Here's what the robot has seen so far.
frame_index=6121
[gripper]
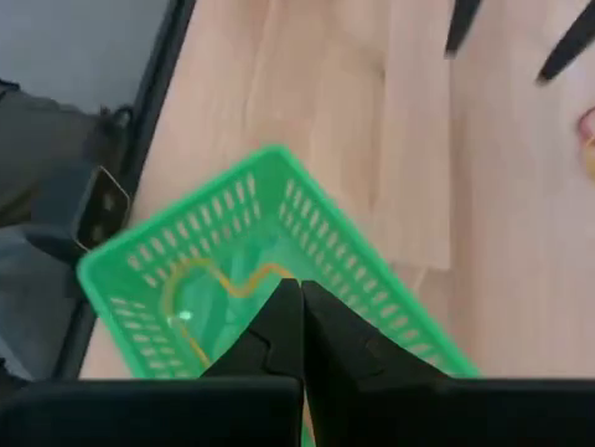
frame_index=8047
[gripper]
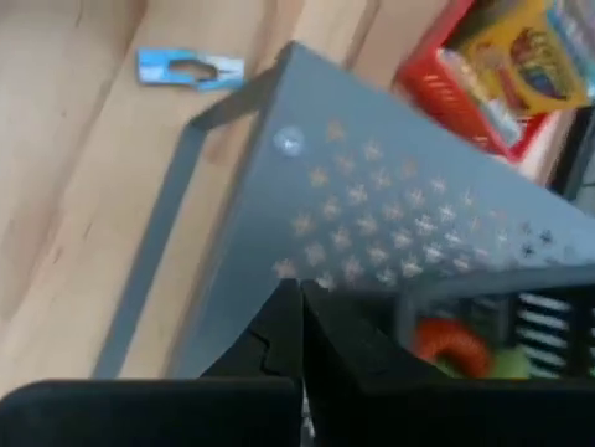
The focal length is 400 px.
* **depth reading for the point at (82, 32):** 228 mm.
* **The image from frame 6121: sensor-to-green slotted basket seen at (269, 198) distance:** 224 mm.
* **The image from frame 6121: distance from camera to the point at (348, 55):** 297 mm.
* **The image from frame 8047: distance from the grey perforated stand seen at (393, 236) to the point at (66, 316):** 205 mm.
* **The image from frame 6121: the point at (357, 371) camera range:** 64 mm.
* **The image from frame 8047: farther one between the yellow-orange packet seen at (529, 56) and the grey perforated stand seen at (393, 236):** The yellow-orange packet.
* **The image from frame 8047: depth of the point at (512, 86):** 309 mm.
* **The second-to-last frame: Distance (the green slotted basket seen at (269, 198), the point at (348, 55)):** 141 mm.
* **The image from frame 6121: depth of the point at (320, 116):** 276 mm.
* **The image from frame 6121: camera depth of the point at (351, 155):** 266 mm.
